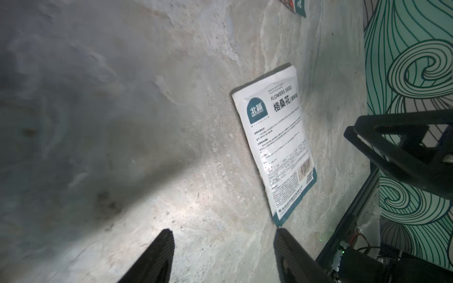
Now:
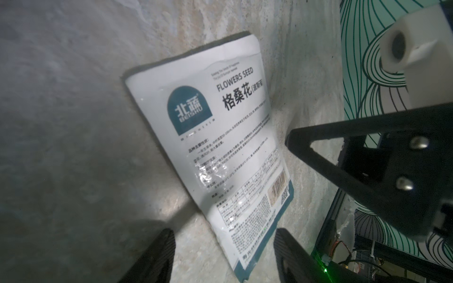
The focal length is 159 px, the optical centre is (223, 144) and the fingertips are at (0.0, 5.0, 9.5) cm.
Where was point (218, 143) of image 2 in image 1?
[269, 131]
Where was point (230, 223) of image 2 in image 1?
[272, 183]
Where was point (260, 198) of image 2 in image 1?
[292, 172]
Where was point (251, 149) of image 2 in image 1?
[288, 137]
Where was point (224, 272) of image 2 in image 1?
[266, 217]
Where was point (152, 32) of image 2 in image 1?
[241, 70]
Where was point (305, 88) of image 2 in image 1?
[329, 99]
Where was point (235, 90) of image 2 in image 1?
[280, 100]
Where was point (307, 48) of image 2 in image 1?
[331, 69]
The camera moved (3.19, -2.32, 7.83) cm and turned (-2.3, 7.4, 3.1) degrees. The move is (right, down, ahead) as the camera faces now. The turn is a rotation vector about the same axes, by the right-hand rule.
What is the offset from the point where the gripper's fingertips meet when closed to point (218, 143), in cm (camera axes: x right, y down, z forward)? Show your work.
In image 1: (269, 131)
Lens distortion: small
Corrected for the turn = (269, 131) rotated by (2.3, -7.4, -3.1) degrees = (247, 123)
Shift in x = 247 − 218 = 29 px
Pixels from centre = 247 − 223 = 24 px
Depth = (focal length × move right − pixels from centre × move ahead) ÷ shift = (159 × 3.19 − 24 × 7.83) ÷ 29 = (507.21 − 187.92) ÷ 29 = 319.29 ÷ 29 = 11.0 cm
Right of the camera = (x − centre x) × depth ÷ focal length = (218 − 223) × 11.0 ÷ 159 = -0.3 cm
Down from the camera = (y − centre y) × depth ÷ focal length = (143 − 144) × 11.0 ÷ 159 = -0.1 cm
Offset = (right, down, depth) − fingertips = (-0.3, -0.1, 11.0) − (0.0, 5.0, 9.5) = (-0.3, -5.1, 1.5) cm
Would the fingertips close on that exact spot? no
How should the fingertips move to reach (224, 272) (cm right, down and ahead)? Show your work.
In image 1: (266, 217)
Lens distortion: small
Corrected for the turn = (266, 217) rotated by (2.3, -7.4, -3.1) degrees = (248, 206)
Shift in y = 206 − 272 = -66 px
Pixels from centre = 206 − 144 = 62 px
Depth = (focal length × move down − pixels from centre × move ahead) ÷ shift = (159 × (-2.32) − 62 × 7.83) ÷ (-66) = (-368.88 − 485.46) ÷ (-66) = -854.34 ÷ (-66) = 12.9 cm
Right of the camera ≈ 0.1 cm
Down from the camera ≈ 9.7 cm
Offset = (right, down, depth) − fingertips = (0.1, 9.7, 12.9) − (0.0, 5.0, 9.5) = (0.1, 4.7, 3.4) cm
Would the fingertips close on that exact spot? no
